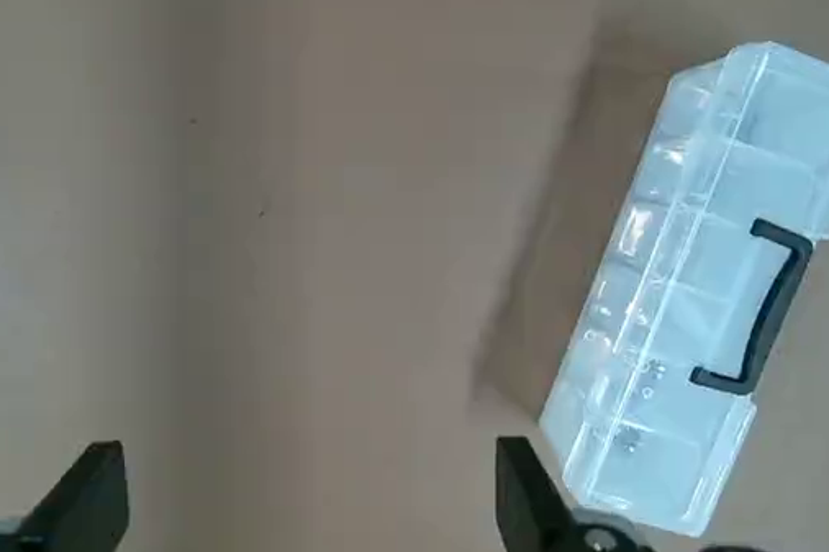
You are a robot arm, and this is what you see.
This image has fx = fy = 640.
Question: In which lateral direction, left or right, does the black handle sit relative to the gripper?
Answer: right

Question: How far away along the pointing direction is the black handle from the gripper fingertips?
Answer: 30.1 cm

